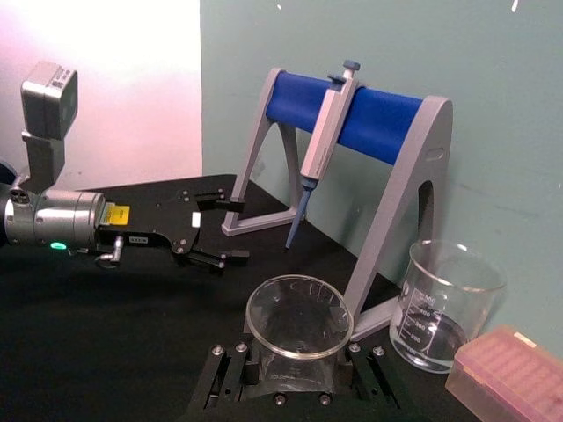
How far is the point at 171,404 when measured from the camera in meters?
0.310

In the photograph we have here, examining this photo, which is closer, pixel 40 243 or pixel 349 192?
pixel 40 243

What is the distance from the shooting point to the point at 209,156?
1.067 meters

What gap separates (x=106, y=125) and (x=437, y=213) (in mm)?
871

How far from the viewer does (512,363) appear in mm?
325

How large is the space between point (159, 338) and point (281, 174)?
0.443 metres

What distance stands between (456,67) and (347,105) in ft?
0.426

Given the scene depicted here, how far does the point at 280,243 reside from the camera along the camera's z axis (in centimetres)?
58.7

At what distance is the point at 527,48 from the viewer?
32.8 centimetres

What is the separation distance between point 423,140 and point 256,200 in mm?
464

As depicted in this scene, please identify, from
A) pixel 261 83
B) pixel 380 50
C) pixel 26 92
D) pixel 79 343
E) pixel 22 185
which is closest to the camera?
pixel 26 92

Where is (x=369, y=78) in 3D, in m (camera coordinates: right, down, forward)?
(0.130, -0.190, 0.493)

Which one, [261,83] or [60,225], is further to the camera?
[261,83]

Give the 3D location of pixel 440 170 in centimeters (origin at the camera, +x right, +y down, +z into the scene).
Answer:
(16.5, -4.2, 35.4)

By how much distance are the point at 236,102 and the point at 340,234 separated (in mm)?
455

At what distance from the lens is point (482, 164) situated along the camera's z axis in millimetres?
382

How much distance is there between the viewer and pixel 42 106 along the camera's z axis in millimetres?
234

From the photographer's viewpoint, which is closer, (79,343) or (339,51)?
(79,343)

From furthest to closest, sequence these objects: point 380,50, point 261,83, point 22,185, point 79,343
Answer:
point 261,83 → point 380,50 → point 79,343 → point 22,185

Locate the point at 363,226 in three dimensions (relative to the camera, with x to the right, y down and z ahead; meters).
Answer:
(0.135, 0.024, 0.555)

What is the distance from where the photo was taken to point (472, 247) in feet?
1.329

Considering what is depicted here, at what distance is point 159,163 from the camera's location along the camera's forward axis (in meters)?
1.054

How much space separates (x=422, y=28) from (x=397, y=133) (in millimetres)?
162
